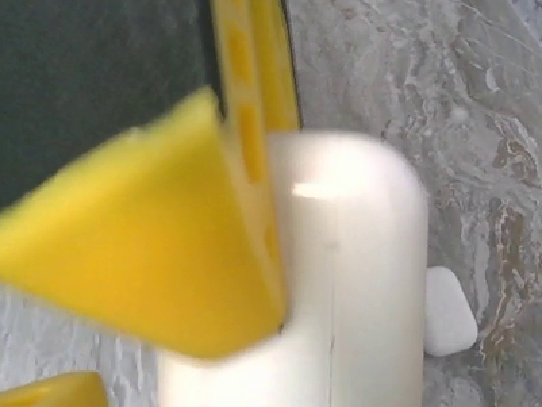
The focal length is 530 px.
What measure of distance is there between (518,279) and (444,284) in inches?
3.36

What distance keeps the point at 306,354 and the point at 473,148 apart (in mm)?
415

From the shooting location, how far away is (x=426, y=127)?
449 millimetres

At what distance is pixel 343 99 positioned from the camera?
43.9cm

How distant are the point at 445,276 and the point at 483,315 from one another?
0.160ft

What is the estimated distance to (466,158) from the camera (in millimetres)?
444

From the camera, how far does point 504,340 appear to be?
370 mm

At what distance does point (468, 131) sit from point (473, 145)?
0.046ft

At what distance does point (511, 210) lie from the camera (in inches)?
16.89

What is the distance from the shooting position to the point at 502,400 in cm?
34.8

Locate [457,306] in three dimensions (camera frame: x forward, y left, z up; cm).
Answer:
(35.1, -12.8, -7.0)

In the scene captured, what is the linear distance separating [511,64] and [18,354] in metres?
0.499

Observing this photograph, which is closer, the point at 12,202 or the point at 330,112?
the point at 12,202

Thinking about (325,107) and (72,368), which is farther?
(325,107)

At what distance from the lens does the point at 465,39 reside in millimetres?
520

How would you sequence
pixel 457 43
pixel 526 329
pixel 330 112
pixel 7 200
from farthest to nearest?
pixel 457 43 → pixel 330 112 → pixel 526 329 → pixel 7 200

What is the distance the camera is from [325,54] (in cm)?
45.7

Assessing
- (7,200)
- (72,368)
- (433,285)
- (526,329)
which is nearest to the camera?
(7,200)

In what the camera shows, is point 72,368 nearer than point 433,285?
Yes

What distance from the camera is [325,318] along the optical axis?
0.082 metres

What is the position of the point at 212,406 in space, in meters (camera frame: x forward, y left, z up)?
(0.085, 0.009, -0.032)

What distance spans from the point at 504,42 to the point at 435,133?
177 mm

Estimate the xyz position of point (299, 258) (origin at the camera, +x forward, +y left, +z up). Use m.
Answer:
(0.082, -0.005, -0.009)
